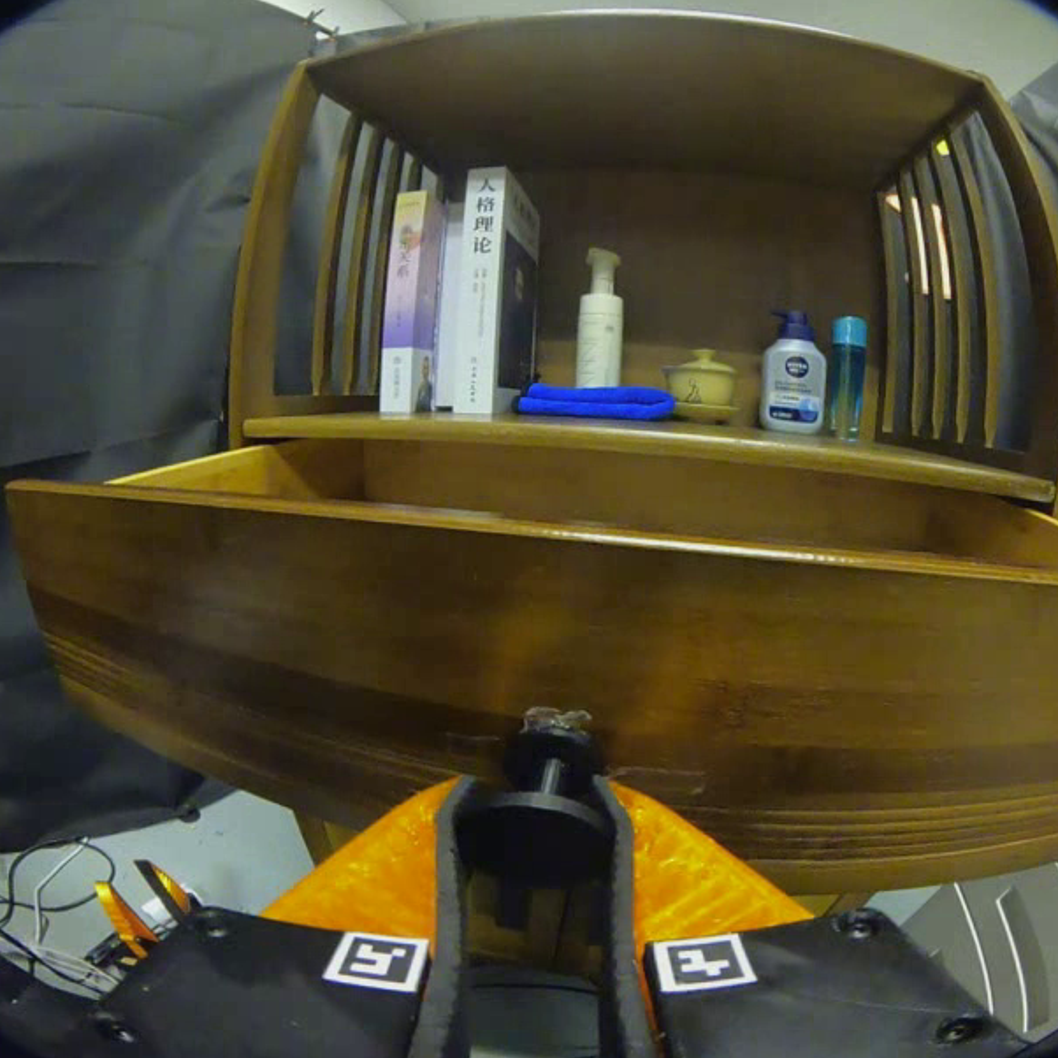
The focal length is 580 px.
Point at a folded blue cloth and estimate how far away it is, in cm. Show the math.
Position in the image: (596, 403)
Opposite edges: (519, 398), (674, 406)
Span in pixels = √((674 − 519)² + (406 − 398)²) = 155 px
Real span ≈ 13.4 cm
Depth = focal length × real span ÷ span in pixels = 580 × 13.4 ÷ 155 = 50.1 cm
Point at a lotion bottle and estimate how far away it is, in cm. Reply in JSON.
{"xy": [793, 373], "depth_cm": 48.8}
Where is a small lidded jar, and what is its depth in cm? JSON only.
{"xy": [703, 380], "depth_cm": 50.9}
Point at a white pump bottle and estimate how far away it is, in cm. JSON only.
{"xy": [600, 322], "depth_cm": 51.0}
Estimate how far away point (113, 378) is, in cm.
66.2
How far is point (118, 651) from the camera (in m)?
0.183
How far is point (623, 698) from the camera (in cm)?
14.4
